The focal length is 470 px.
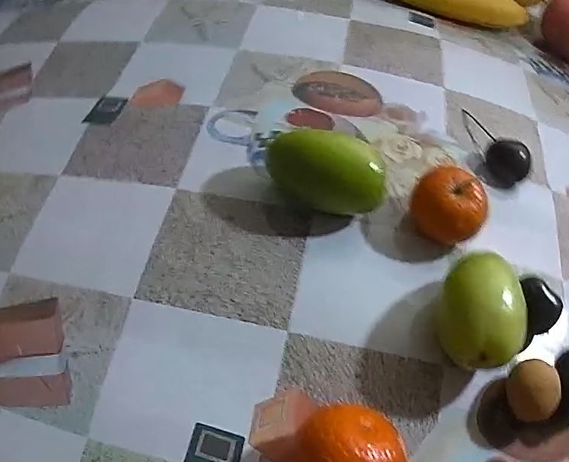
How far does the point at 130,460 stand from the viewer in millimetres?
149

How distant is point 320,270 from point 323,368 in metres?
0.04

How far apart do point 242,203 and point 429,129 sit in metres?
0.12

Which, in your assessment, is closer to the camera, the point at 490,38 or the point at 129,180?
the point at 129,180

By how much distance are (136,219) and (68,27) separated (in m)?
0.21

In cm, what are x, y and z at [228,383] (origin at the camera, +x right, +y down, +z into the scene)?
(-2.1, 5.8, 17.0)

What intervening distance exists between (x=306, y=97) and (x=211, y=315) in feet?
0.49

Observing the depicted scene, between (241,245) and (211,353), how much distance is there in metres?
0.05

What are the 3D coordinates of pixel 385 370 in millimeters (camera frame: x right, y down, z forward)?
(41, 55, 178)

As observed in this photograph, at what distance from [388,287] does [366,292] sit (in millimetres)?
11

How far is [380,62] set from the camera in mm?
296

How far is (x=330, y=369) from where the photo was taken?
17.6cm

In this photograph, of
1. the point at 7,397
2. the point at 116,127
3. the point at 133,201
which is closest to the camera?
the point at 7,397

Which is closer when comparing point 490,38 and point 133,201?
point 133,201

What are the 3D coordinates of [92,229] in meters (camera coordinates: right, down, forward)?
(-0.090, -0.003, 0.208)

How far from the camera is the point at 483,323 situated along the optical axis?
0.16m

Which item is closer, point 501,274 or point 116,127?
point 501,274

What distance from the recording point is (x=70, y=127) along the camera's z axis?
0.817ft

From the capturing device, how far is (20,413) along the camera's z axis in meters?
0.15

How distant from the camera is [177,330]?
0.18 metres

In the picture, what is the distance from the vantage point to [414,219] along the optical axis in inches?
8.29

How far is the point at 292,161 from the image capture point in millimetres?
202

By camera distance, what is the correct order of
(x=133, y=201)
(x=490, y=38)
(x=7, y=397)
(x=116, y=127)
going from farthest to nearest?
(x=490, y=38) → (x=116, y=127) → (x=133, y=201) → (x=7, y=397)
